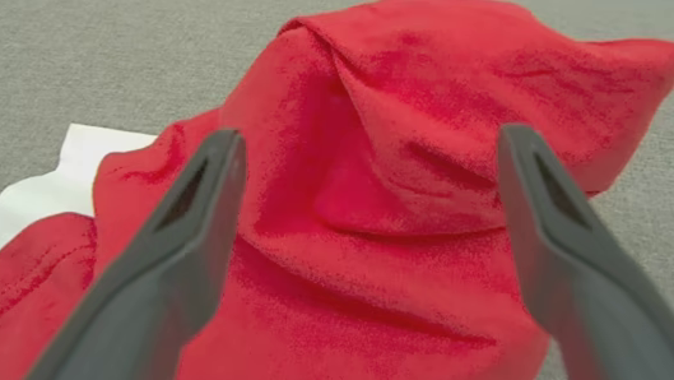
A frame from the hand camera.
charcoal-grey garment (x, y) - no charcoal-grey garment in this image
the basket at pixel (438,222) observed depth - not in the image
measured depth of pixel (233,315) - 194 mm
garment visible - yes
